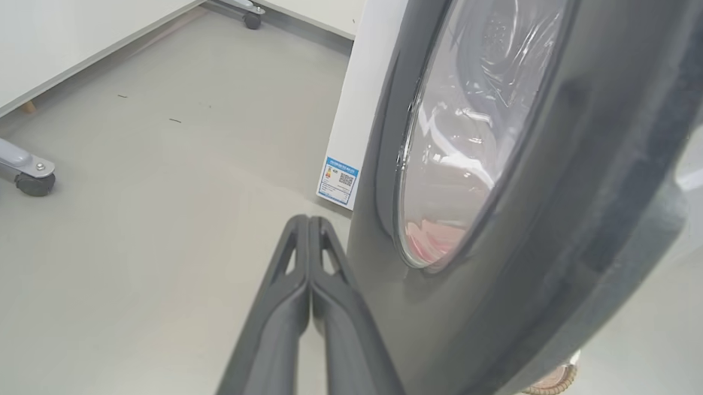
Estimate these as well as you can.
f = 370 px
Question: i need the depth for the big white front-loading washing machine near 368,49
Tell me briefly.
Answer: Its depth is about 45.6 cm.

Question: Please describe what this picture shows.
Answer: A dark two-fingered gripper points over a pale floor beside the round grey-rimmed door of a front-loading washing machine, with a blue and white label and caster wheels visible in the background.

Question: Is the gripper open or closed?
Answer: The gripper is closed, as its fingertips are together.

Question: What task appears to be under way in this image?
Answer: Possibly opening or closing a washing machine door.

